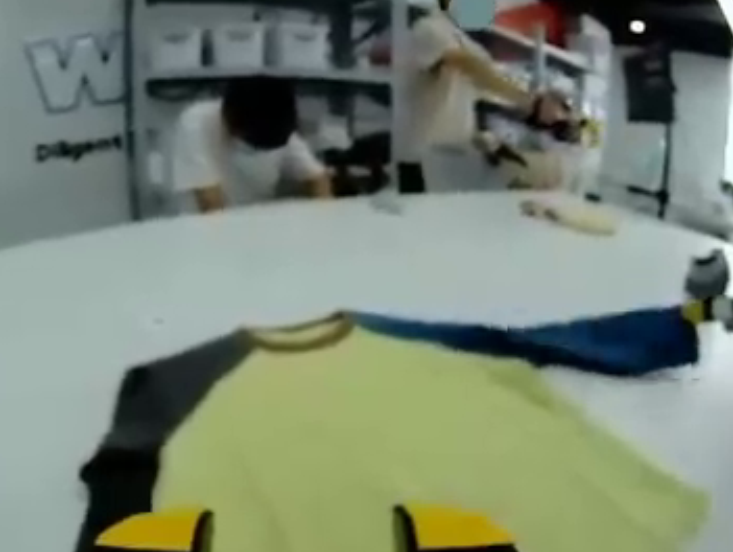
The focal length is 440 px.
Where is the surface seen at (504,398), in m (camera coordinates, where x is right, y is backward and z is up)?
(0.132, -0.395, -0.111)

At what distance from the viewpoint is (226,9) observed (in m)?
2.373

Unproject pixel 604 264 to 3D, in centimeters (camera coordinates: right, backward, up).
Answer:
(51.9, -86.8, 3.4)

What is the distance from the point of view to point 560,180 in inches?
120.96

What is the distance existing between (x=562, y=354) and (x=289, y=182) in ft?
3.963

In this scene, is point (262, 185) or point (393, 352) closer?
point (393, 352)

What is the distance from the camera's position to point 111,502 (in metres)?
0.234

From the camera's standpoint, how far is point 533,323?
1.865ft

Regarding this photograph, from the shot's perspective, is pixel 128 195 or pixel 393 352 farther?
pixel 128 195

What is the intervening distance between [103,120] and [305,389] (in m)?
2.508

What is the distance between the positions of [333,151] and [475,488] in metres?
2.540

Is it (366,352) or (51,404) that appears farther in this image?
(366,352)

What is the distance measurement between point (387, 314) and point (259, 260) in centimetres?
28.6

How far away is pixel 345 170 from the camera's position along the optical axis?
249.1cm

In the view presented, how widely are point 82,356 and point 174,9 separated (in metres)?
2.595

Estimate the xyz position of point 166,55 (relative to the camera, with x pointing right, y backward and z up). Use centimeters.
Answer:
(-92.3, -181.5, 109.8)

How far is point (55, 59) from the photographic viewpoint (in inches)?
73.08

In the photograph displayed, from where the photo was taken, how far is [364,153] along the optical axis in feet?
9.060

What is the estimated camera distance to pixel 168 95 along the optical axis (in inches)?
92.34

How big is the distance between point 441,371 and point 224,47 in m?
2.131

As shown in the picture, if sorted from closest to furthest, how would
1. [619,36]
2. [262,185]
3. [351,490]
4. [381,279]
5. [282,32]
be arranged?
1. [351,490]
2. [381,279]
3. [262,185]
4. [282,32]
5. [619,36]

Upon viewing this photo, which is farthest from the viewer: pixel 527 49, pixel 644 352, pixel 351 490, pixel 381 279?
pixel 527 49

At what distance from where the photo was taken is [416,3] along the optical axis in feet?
8.099
